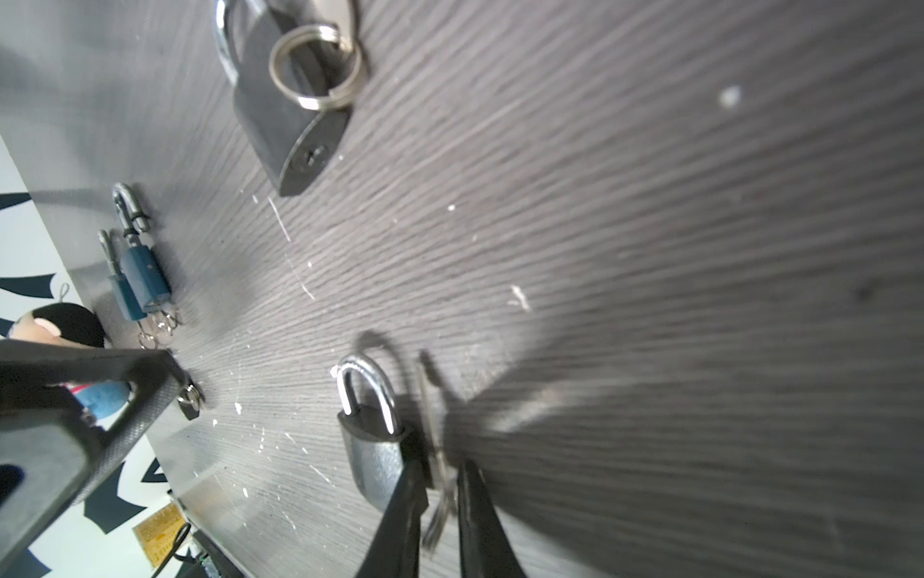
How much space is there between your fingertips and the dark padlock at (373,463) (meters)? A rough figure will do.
The dark padlock at (373,463) is 0.02 m away.
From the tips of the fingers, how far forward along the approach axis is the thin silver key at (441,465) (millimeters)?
7 mm or so.
